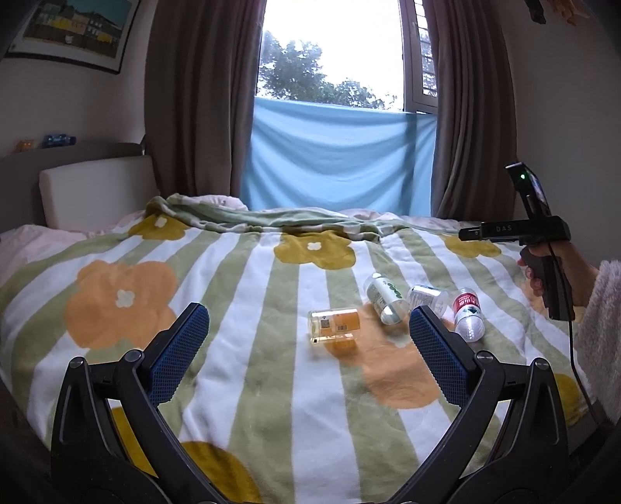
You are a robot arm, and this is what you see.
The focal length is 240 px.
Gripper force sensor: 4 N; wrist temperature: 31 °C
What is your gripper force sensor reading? 4 N
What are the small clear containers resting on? They are lying on the striped, flowered cover on the bed.
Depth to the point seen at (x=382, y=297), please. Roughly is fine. approx. 44 centimeters
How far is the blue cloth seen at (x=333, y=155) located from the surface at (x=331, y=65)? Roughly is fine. approx. 53 centimeters
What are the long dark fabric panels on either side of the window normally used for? Blocking light and giving privacy
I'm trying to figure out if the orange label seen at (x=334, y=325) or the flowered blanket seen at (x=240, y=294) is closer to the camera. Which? the orange label
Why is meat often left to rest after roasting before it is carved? So it keeps its juices
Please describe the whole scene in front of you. You are facing a bed with a green and white striped cover that has large flowers on it, and a few clear containers lie on top. Behind it is a window with dark curtains and a light blue cloth across its lower part. On the right, a person's hand holds a black handheld device.
